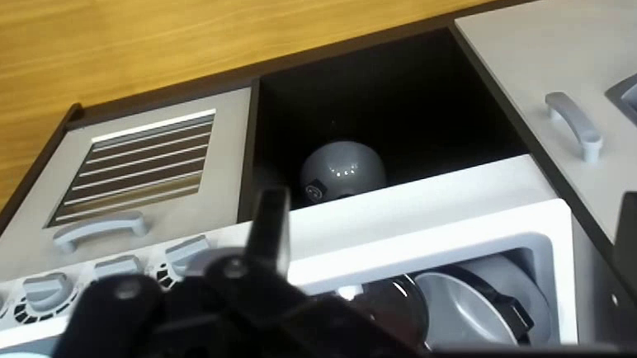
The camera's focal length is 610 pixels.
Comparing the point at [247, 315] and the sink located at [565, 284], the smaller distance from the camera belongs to the point at [247, 315].
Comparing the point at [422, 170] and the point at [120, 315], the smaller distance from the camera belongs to the point at [120, 315].
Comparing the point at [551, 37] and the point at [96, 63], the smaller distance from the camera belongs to the point at [551, 37].
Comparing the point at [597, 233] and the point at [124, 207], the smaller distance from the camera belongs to the point at [597, 233].
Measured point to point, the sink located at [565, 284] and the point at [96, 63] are 75.4 cm apart.
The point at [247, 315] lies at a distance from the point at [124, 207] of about 63.4 cm.
